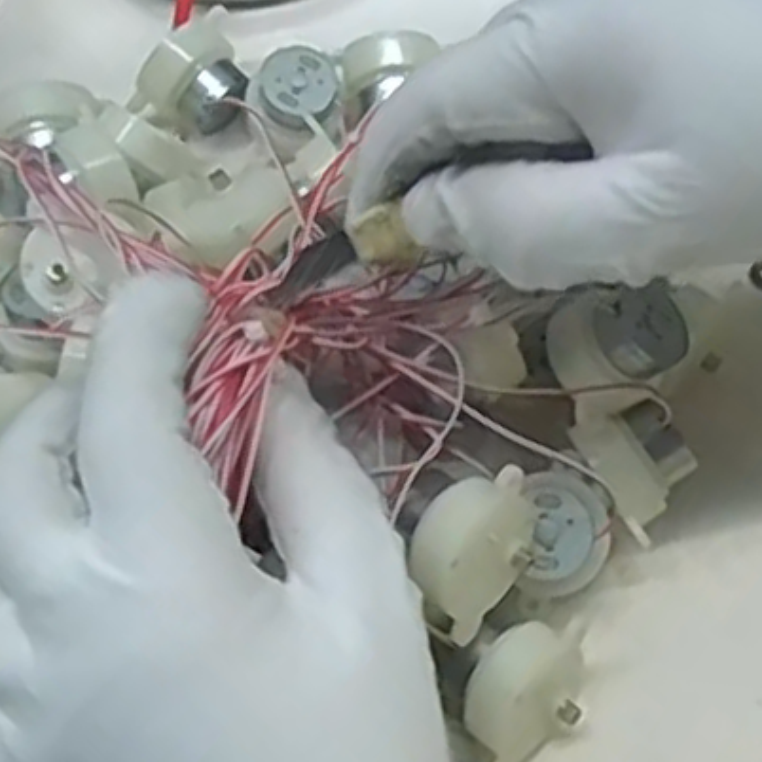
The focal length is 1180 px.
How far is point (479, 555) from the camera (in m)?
0.268
